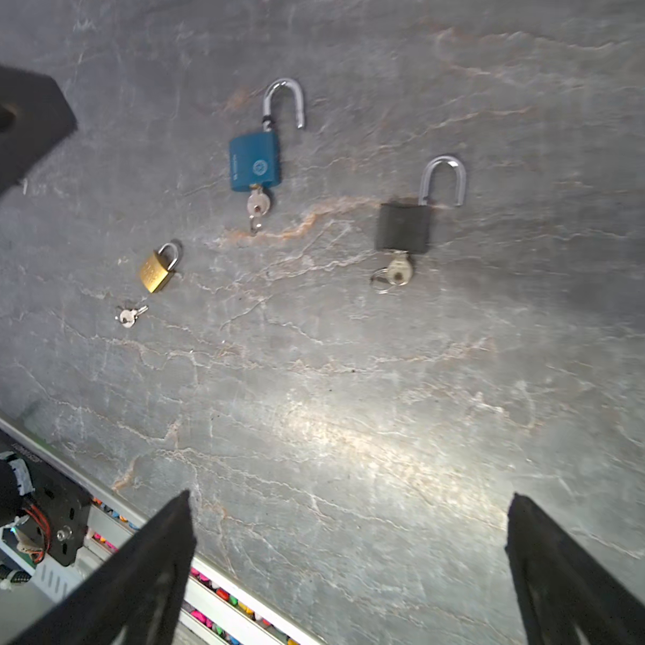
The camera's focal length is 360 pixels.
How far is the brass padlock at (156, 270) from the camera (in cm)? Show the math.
True size ≈ 4.7 cm
Edges: (145, 287), (177, 240)
Size in the image = √((177 - 145)² + (287 - 240)²) = 57 px
Depth = focal length · true size / size in the image = 360 · 4.7 / 57 = 29.7 cm
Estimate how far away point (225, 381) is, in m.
0.29
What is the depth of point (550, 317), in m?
0.21
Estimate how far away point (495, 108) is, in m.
0.22
